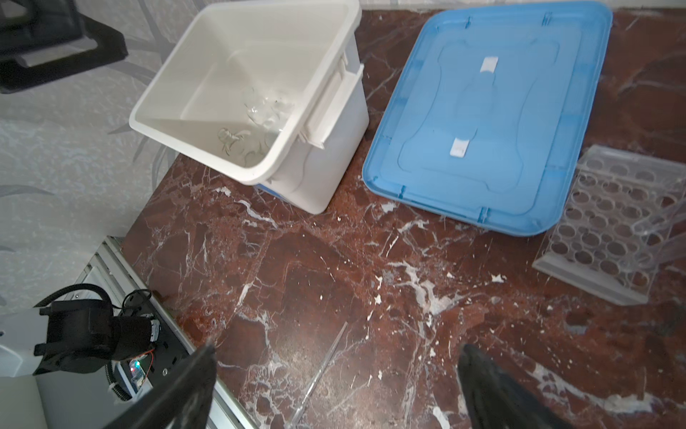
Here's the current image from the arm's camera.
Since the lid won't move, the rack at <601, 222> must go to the left in the image to meet it.
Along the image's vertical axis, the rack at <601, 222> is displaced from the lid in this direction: down.
